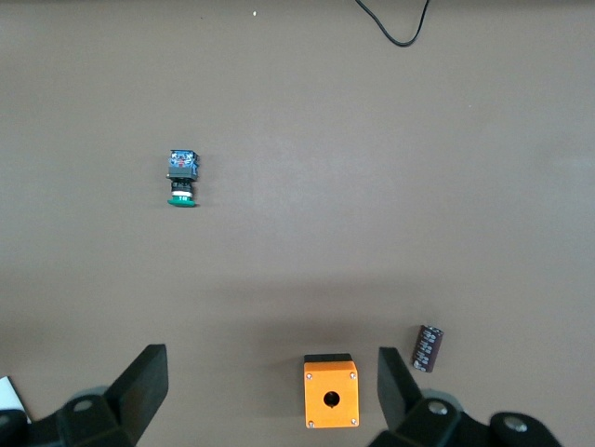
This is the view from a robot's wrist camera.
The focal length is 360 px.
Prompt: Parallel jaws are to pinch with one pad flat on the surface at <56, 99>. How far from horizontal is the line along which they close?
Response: 90 degrees

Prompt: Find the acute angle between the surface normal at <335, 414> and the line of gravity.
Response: 2 degrees

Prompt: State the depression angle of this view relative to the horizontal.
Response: 89 degrees

